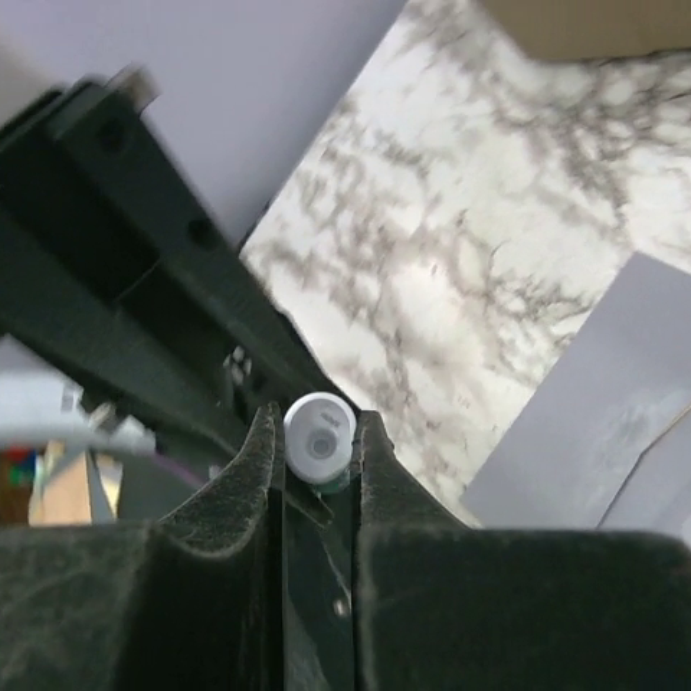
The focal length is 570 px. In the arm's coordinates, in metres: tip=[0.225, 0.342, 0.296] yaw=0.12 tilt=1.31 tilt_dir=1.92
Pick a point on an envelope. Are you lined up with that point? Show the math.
Envelope: pixel (664, 425)
Spot straight below the gripper: (647, 496)
Gap right in the image ~ 0.018 m
Gap up in the image ~ 0.041 m
Image right, in the arm's axes = (cos(yaw), sin(yaw)) = (cos(0.12), sin(0.12)) = (0.993, 0.120)
Image up, in the arm's axes = (-sin(yaw), cos(yaw)) = (-0.120, 0.993)
Move = gap right * image right + gap up * image up = 0.018 * (0.993, 0.120) + 0.041 * (-0.120, 0.993) = (0.013, 0.043) m
Target = tip + move = (0.225, 0.342) + (0.013, 0.043) = (0.238, 0.385) m
Distance to move = sqrt(0.013**2 + 0.043**2) = 0.045 m
Lined up (within 0.02 m)? 0.045 >= 0.02, so no
